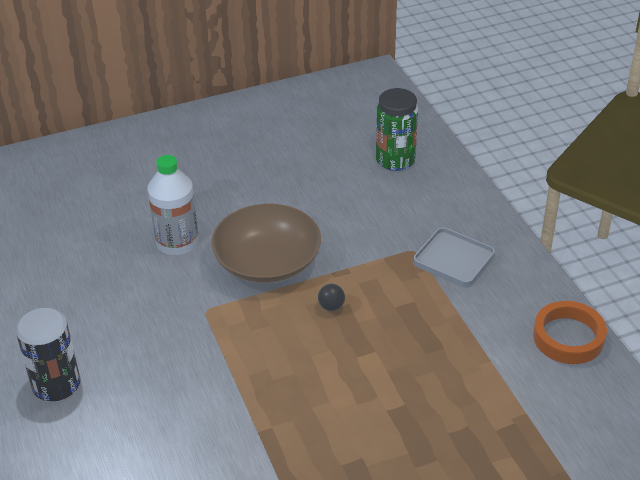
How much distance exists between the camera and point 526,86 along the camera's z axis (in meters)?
3.556

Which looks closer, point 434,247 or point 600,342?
point 600,342

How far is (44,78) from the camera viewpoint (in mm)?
1910

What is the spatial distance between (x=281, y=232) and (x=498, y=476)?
0.536 metres

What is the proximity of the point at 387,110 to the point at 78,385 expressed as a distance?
2.131ft

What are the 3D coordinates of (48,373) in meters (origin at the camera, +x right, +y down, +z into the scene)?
(-0.356, 0.175, 1.499)

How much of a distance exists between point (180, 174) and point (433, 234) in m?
0.398

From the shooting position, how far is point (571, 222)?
3083 millimetres

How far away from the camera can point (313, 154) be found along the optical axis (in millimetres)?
1932

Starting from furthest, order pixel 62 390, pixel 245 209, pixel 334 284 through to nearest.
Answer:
pixel 245 209, pixel 334 284, pixel 62 390

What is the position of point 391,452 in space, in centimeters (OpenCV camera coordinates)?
(9.2, 27.4, 147.1)

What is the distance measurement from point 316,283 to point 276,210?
0.146m

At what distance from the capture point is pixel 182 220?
1.711m

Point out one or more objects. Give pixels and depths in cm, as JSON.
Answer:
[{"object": "can", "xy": [48, 354], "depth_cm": 147.6}]

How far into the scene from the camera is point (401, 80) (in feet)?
6.855

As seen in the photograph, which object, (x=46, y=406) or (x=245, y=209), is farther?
(x=245, y=209)

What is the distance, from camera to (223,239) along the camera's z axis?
1.743 m

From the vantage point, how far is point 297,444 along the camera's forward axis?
148.3 centimetres
